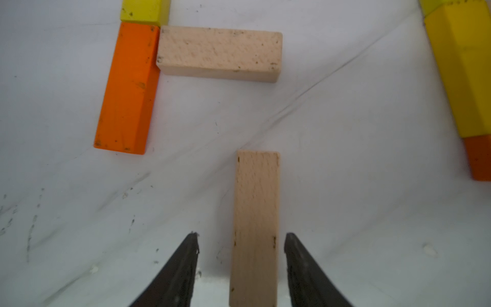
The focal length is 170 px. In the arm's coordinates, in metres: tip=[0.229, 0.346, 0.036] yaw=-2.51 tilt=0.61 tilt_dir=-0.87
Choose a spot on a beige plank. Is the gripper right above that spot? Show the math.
Beige plank: pixel (256, 212)
Spot straight below the gripper: (241, 242)
Offset right in the picture ≈ 0.009 m
Offset up in the picture ≈ 0.016 m
Picture right, in the arm's axes = (cos(yaw), sin(yaw)) = (cos(-2.51), sin(-2.51)) = (-0.807, -0.590)
Picture up, in the arm's axes = (-sin(yaw), cos(yaw)) = (0.590, -0.807)
Move = offset right × picture right + offset up × picture up = 0.009 × (-0.807, -0.590) + 0.016 × (0.590, -0.807) = (0.002, -0.018) m
Target = tip + move = (0.229, 0.346) + (0.002, -0.018) = (0.231, 0.328) m
Length of the move = √(0.002² + (-0.018)²) = 0.018 m
Lined up (within 0.02 m)? 0.018 < 0.02, so yes
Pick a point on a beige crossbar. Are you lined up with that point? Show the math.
Beige crossbar: pixel (220, 53)
Spot straight below the gripper: (241, 242)
Offset right in the picture ≈ -0.015 m
Offset up in the picture ≈ 0.114 m
Picture right, in the arm's axes = (cos(yaw), sin(yaw)) = (cos(-2.51), sin(-2.51)) = (-0.807, -0.590)
Picture up, in the arm's axes = (-sin(yaw), cos(yaw)) = (0.590, -0.807)
Move = offset right × picture right + offset up × picture up = -0.015 × (-0.807, -0.590) + 0.114 × (0.590, -0.807) = (0.079, -0.083) m
Target = tip + move = (0.229, 0.346) + (0.079, -0.083) = (0.308, 0.263) m
Length of the move = √(0.079² + (-0.083)²) = 0.115 m
Lined up (within 0.02 m)? 0.115 ≥ 0.02, so no
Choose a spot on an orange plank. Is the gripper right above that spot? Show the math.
Orange plank: pixel (127, 87)
Spot straight below the gripper: (241, 242)
Offset right in the picture ≈ -0.078 m
Offset up in the picture ≈ 0.090 m
Picture right, in the arm's axes = (cos(yaw), sin(yaw)) = (cos(-2.51), sin(-2.51)) = (-0.807, -0.590)
Picture up, in the arm's axes = (-sin(yaw), cos(yaw)) = (0.590, -0.807)
Move = offset right × picture right + offset up × picture up = -0.078 × (-0.807, -0.590) + 0.090 × (0.590, -0.807) = (0.116, -0.027) m
Target = tip + move = (0.229, 0.346) + (0.116, -0.027) = (0.345, 0.319) m
Length of the move = √(0.116² + (-0.027)²) = 0.119 m
Lined up (within 0.02 m)? 0.119 ≥ 0.02, so no
